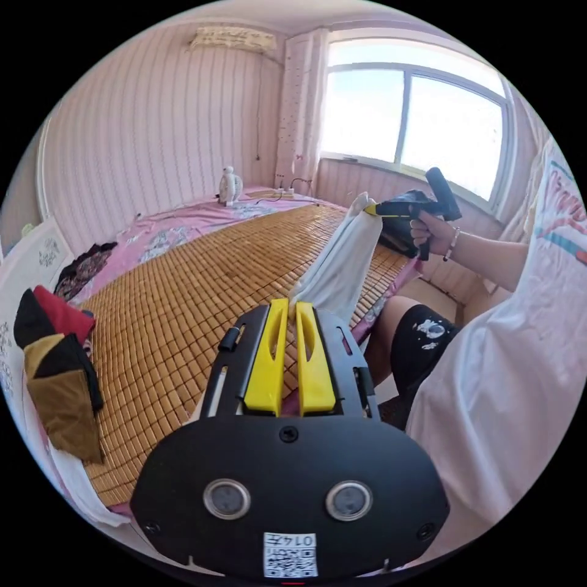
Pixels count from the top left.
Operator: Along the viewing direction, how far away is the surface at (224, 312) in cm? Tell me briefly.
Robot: About 44.7 centimeters from the camera.
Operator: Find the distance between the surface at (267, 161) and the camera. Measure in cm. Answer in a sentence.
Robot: Its depth is about 173.9 centimeters.
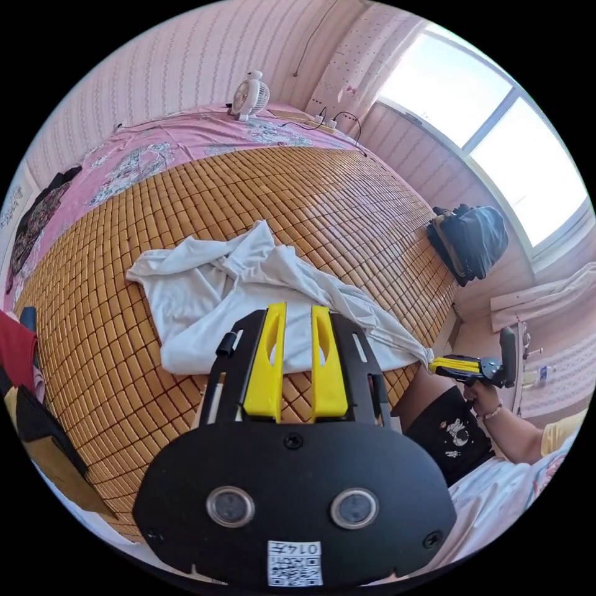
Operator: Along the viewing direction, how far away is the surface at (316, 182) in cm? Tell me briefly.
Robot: About 46.0 centimeters from the camera.
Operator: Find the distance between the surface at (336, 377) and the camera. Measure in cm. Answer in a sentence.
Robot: Its depth is about 7.2 centimeters.
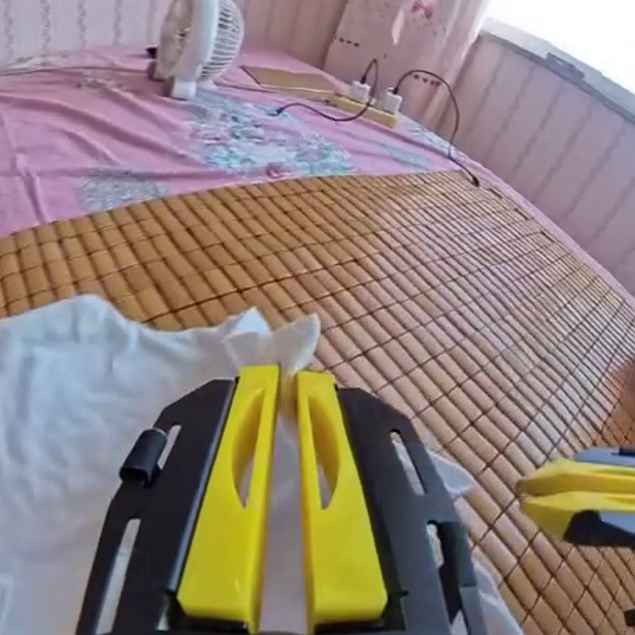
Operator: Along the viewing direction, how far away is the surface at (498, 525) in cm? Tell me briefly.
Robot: About 28.7 centimeters from the camera.
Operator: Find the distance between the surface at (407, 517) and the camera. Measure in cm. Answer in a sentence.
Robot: Its depth is about 7.2 centimeters.
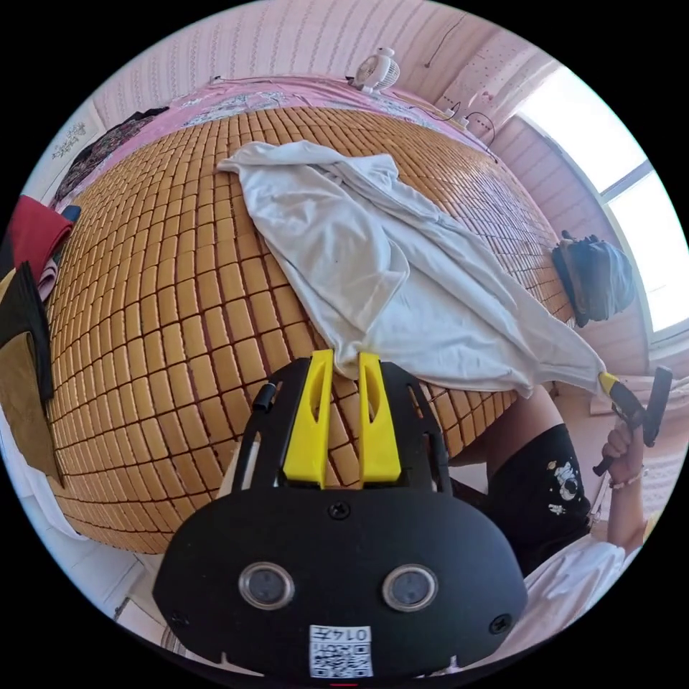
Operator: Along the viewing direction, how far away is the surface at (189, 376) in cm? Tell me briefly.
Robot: About 14.8 centimeters from the camera.
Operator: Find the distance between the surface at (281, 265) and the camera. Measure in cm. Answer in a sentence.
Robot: Its depth is about 18.3 centimeters.
